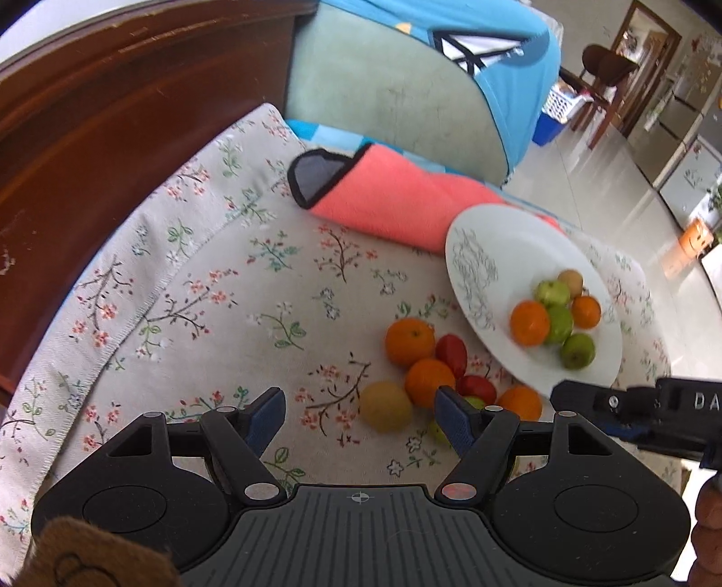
Find the depth of the spot at pixel 550,101. Give it in millimetres.

Around 1217 mm

Verify: the spot at pixel 582,146 has smaller depth from the camera than the spot at pixel 187,232. Reply YES or NO.

NO

Depth to the spot at pixel 410,377, please. Give it in millimetres.

Around 186 mm

Give the depth of the spot at pixel 428,170 relative to the camera. Give it in millimetres.

Around 378 mm

Estimate the distance from the camera to the spot at pixel 565,399. Give it in millimetres.

Around 153 mm

From where this photo was taken, how far away is the spot at pixel 395,430 in millimetres?

Around 182 mm

dist the spot at pixel 187,232 to the spot at pixel 582,146 in millimetres?

Around 2521 mm

